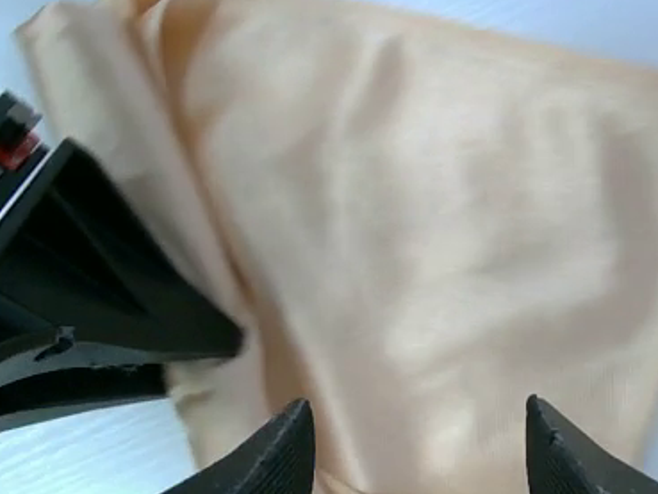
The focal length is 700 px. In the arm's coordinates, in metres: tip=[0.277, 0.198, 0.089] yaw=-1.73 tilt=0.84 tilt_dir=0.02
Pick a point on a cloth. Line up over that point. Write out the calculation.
Cloth: pixel (452, 222)
Where the gripper would land: (469, 371)
Offset right in the image ≈ -0.005 m
Offset up in the image ≈ 0.048 m
Image right, in the arm's axes = (cos(yaw), sin(yaw)) = (cos(-1.73), sin(-1.73)) = (-0.159, -0.987)
Image up, in the arm's axes = (-sin(yaw), cos(yaw)) = (0.987, -0.159)
Move = offset right * image right + offset up * image up = -0.005 * (-0.159, -0.987) + 0.048 * (0.987, -0.159) = (0.048, -0.003) m
Goal = tip + move = (0.277, 0.198) + (0.048, -0.003) = (0.325, 0.195) m
Distance to move = sqrt(0.048^2 + (-0.003)^2) = 0.048 m
Lined up before moving (within 0.02 m)? 0.048 >= 0.02, so no
